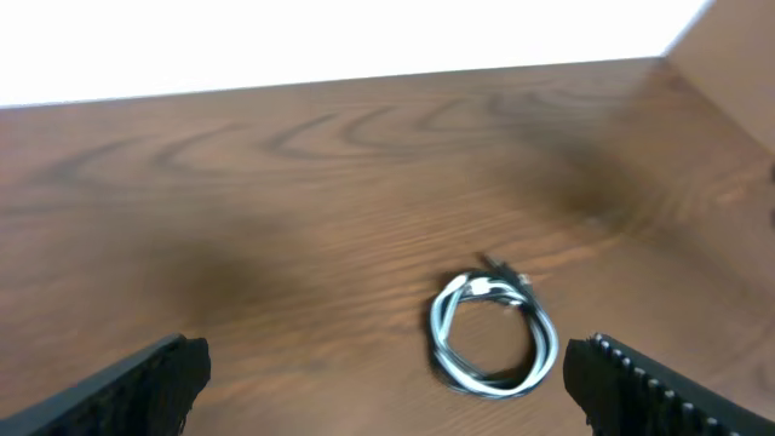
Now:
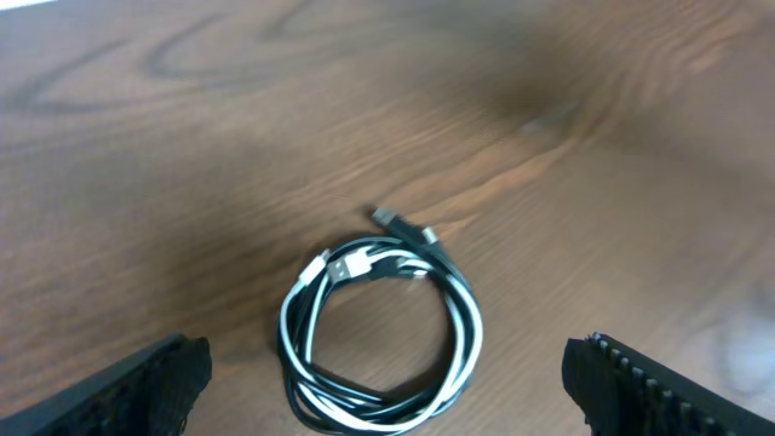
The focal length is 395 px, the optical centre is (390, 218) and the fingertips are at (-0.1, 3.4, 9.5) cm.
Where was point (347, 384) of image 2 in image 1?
[467, 362]
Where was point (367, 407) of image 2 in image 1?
[479, 378]
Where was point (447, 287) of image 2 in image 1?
[533, 315]
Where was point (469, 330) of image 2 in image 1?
[547, 345]
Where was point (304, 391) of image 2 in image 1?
[443, 358]
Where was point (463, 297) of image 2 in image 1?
[544, 323]
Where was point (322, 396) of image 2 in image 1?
[454, 364]
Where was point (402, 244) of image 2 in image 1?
[506, 280]
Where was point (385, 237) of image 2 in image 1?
[495, 274]
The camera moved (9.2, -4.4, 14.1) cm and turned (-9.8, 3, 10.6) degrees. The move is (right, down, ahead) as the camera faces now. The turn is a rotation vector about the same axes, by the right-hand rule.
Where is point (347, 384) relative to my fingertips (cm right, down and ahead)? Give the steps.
Same point in image 1: (467, 362)
Lens distortion: small
Without the rotation = (467, 362) rotated by (9.8, -3, -10.6) degrees = (461, 275)
Disparity in x = 461 − 347 = 114 px
Pixels from centre = 461 − 390 = 71 px
Depth = (focal length × move right − pixels from centre × move ahead) / disparity = (395 × 9.2 − 71 × 14.1) / 114 = (3634 − 1001.1) / 114 = 2632.9 / 114 = 23.1 cm
Right of the camera = (x − centre x) × depth / focal length = (347 − 390) × 23.1 / 395 = -2.5 cm
Down from the camera = (y − centre y) × depth / focal length = (384 − 218) × 23.1 / 395 = 9.7 cm
From the fingertips = (right, down, depth) − fingertips = (-2.5, 9.7, 23.1) − (-0.1, 3.4, 9.5) = (-2.4, 6.3, 13.6) cm
Would the fingertips close on that exact spot? no
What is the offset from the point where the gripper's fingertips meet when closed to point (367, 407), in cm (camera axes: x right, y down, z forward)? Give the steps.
Same point in image 1: (479, 378)
Lens distortion: small
Without the rotation = (479, 378) rotated by (9.8, -3, -10.6) degrees = (474, 287)
Disparity in y = 287 − 407 = -120 px
Pixels from centre = 287 − 218 = 69 px
Depth = (focal length × move down − pixels from centre × move ahead) / disparity = (395 × (-4.4) − 69 × 14.1) / (-120) = (-1738 − 972.9) / (-120) = -2710.9 / (-120) = 22.6 cm
Right of the camera = (x − centre x) × depth / focal length = (367 − 390) × 22.6 / 395 = -1.3 cm
Down from the camera = (y − centre y) × depth / focal length = (407 − 218) × 22.6 / 395 = 10.8 cm
From the fingertips = (right, down, depth) − fingertips = (-1.3, 10.8, 22.6) − (-0.1, 3.4, 9.5) = (-1.2, 7.4, 13.1) cm
Would the fingertips close on that exact spot? no
